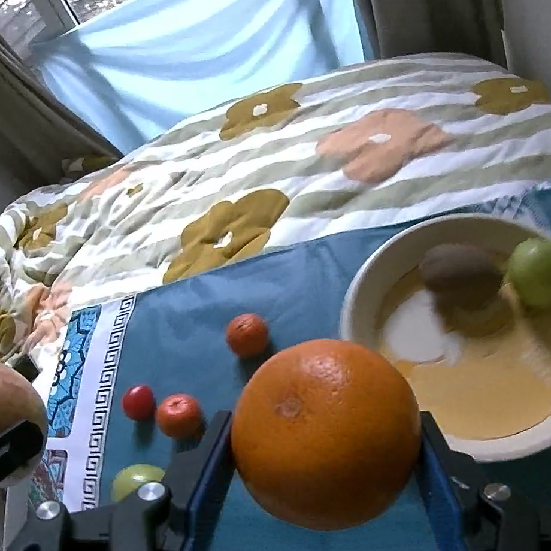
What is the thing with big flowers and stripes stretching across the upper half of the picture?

It is a bed cover with a striped, floral pattern.

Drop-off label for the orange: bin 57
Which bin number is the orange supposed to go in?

Bin 57

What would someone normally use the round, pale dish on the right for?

Holding or serving food

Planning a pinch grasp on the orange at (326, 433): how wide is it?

The orange at (326, 433): about 2.1 inches.

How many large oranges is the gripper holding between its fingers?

One

